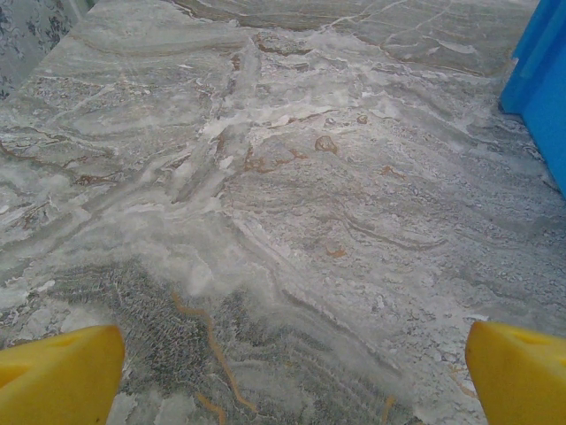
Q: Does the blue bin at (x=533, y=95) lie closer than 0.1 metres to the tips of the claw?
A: no
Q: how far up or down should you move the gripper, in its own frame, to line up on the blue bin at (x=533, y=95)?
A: up 0.047 metres
